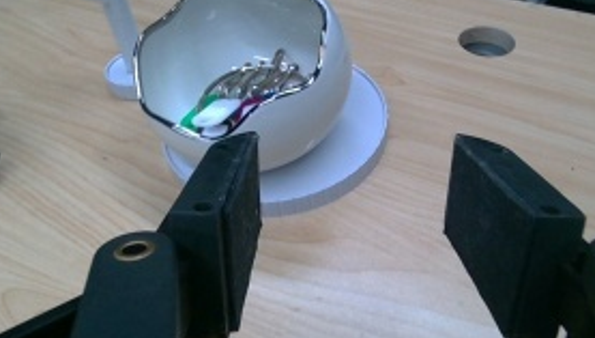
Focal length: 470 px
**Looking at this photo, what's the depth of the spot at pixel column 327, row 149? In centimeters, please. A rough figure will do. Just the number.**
32

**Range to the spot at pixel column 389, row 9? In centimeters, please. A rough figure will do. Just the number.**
46

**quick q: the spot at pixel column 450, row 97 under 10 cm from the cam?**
nope

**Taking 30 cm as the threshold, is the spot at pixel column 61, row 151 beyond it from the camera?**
yep

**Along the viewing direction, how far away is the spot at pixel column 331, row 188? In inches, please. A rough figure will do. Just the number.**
12

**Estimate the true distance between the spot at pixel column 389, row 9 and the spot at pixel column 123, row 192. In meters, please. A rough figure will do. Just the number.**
0.31

